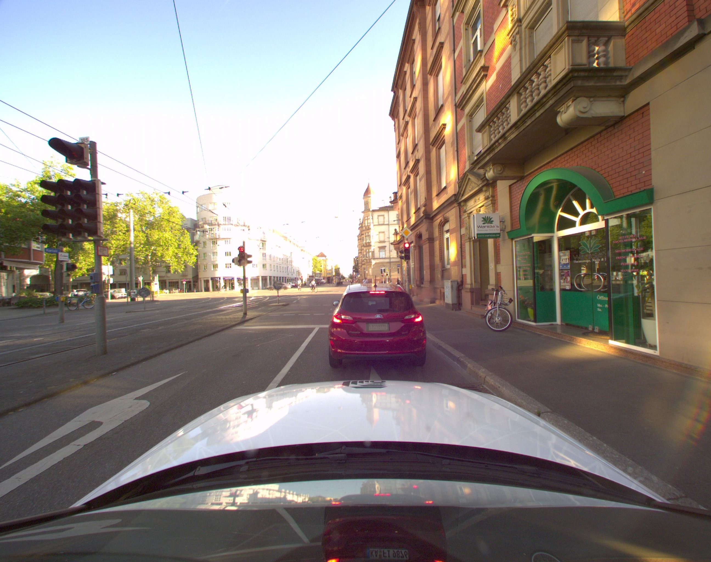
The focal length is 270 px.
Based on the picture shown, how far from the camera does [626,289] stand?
4.57 m

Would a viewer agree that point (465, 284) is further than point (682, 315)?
Yes

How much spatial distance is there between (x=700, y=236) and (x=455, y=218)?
8.37 meters

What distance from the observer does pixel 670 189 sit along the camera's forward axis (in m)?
3.70

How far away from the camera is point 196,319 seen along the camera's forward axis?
1102cm

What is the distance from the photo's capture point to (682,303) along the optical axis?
11.9ft

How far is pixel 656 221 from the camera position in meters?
3.91

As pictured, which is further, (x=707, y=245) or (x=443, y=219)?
(x=443, y=219)

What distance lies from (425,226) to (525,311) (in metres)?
8.37

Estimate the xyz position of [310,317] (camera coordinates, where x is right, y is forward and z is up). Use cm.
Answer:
(-210, 1113, -158)

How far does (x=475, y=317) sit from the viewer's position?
900cm

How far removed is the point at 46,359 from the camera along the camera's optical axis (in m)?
5.34

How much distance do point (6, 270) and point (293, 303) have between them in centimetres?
2849

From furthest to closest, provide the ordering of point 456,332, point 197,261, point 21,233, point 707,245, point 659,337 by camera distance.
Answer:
point 197,261
point 21,233
point 456,332
point 659,337
point 707,245

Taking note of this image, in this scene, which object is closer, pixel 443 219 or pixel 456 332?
pixel 456 332

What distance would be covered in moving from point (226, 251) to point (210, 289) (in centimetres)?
978

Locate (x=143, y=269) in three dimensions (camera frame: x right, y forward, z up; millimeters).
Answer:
(-56778, 69502, 2550)

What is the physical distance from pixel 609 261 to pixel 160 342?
9756 mm

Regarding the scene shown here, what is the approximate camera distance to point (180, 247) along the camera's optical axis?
190 ft

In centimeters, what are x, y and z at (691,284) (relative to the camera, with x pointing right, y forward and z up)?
(438, 352, -7)

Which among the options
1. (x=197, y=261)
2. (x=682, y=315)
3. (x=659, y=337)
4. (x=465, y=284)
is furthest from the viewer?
(x=197, y=261)

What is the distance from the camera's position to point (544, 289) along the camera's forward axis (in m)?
6.97

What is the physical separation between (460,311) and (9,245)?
119 feet
